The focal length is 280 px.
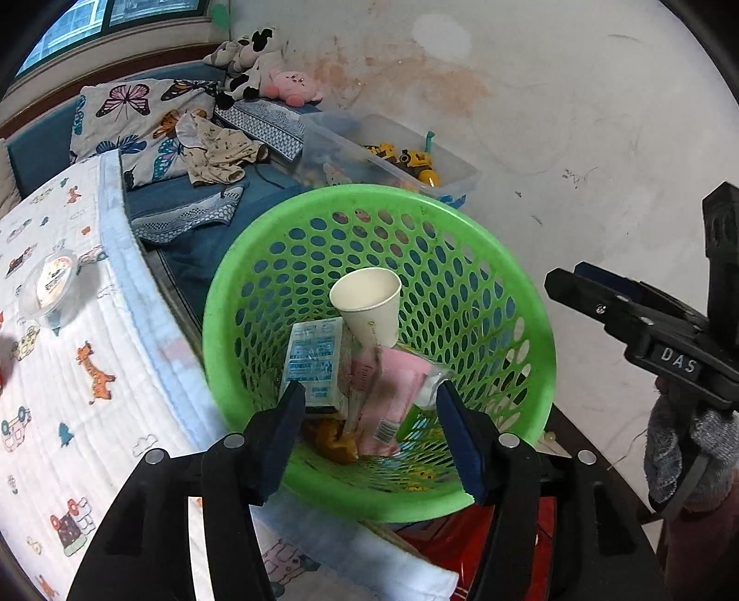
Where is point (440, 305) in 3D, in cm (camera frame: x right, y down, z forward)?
(8.5, -1.1, 32.9)

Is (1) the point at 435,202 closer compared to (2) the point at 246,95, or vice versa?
(1) the point at 435,202

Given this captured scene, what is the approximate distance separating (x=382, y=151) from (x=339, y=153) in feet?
0.331

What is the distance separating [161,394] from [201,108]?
3.688 feet

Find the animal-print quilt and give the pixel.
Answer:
(60, 370)

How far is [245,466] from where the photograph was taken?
6.6cm

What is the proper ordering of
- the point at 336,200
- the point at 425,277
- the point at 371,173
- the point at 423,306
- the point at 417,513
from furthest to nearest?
the point at 371,173
the point at 423,306
the point at 425,277
the point at 336,200
the point at 417,513

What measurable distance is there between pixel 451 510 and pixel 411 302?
0.847ft

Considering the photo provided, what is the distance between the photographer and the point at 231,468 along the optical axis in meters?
0.061

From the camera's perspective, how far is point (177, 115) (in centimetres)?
64.3

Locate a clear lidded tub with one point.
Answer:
[50, 287]

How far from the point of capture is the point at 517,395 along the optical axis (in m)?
0.207

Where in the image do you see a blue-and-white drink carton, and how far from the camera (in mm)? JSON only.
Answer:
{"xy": [311, 364], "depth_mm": 284}

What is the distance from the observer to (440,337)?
348 mm

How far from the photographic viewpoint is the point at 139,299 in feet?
0.526

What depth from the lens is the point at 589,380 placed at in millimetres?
756

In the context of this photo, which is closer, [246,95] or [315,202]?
[315,202]

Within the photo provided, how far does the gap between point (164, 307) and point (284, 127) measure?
832 mm

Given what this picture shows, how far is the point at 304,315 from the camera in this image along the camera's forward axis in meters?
0.337

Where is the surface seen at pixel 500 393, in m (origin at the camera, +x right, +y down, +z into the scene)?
(0.119, 0.071, 0.231)
